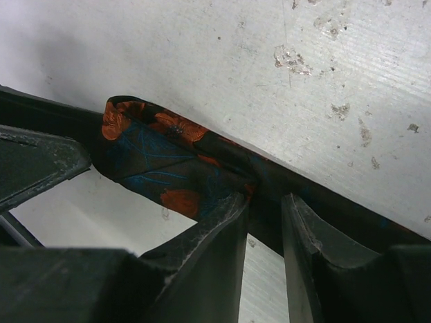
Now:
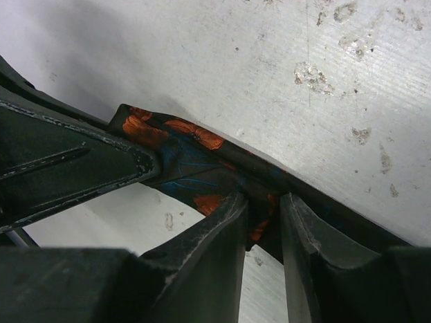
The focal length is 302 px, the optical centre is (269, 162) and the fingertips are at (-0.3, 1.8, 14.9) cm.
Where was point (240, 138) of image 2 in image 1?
[226, 125]
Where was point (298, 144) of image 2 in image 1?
[282, 125]
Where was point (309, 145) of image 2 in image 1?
[292, 125]
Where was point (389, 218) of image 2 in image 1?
[372, 190]
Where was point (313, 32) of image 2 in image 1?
[289, 16]
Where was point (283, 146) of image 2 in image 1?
[268, 129]
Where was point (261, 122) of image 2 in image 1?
[245, 107]
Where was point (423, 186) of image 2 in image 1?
[402, 156]
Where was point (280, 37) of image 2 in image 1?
[259, 23]
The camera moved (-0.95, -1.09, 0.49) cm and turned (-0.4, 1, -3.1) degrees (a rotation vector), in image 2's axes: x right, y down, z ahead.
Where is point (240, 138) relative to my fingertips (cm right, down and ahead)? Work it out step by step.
Same point in image 1: (226, 125)
Lens distortion: small
Corrected for the turn = (226, 125) rotated by (0.4, -1, 3.1) degrees = (223, 120)
Shift in y = 120 - 138 = -18 px
Pixels from centre = 120 - 162 = -42 px
Depth = (focal length × move down - pixels from centre × move ahead) / shift = (302 × (-1.09) - (-42) × 0.49) / (-18) = (-329.18 - (-20.58)) / (-18) = -308.6 / (-18) = 17.1 cm
Right of the camera = (x - centre x) × depth / focal length = (240 - 269) × 17.1 / 302 = -1.6 cm
Down from the camera = (y - centre y) × depth / focal length = (138 - 162) × 17.1 / 302 = -1.4 cm
Offset = (right, down, depth) - fingertips = (-1.6, -1.4, 17.1) - (-0.3, 1.8, 14.9) = (-1.3, -3.2, 2.2) cm
Is that point where the fingertips would close? no
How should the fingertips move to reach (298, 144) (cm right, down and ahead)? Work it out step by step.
Same point in image 1: (282, 125)
Lens distortion: small
Corrected for the turn = (282, 125) rotated by (0.4, -1, 3.1) degrees = (279, 123)
Shift in y = 123 - 144 = -21 px
Pixels from centre = 123 - 162 = -39 px
Depth = (focal length × move down - pixels from centre × move ahead) / shift = (302 × (-1.09) - (-39) × 0.49) / (-21) = (-329.18 - (-19.11)) / (-21) = -310.07 / (-21) = 14.8 cm
Right of the camera = (x - centre x) × depth / focal length = (298 - 269) × 14.8 / 302 = 1.4 cm
Down from the camera = (y - centre y) × depth / focal length = (144 - 162) × 14.8 / 302 = -0.9 cm
Offset = (right, down, depth) - fingertips = (1.4, -0.9, 14.8) - (-0.3, 1.8, 14.9) = (1.7, -2.7, -0.1) cm
Is that point where the fingertips would close? no
